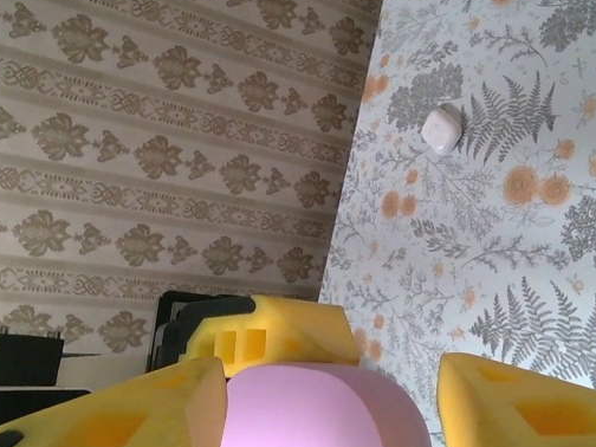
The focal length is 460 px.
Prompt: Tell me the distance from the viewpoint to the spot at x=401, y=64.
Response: 67.4cm

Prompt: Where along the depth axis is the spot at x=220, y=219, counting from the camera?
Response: 78.6cm

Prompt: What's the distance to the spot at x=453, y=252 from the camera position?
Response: 52.7cm

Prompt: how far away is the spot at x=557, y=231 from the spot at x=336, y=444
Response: 38.8cm

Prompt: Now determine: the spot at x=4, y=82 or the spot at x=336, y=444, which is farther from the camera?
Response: the spot at x=4, y=82

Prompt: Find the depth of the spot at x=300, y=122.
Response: 81.0cm

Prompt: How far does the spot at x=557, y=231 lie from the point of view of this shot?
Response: 41.2cm

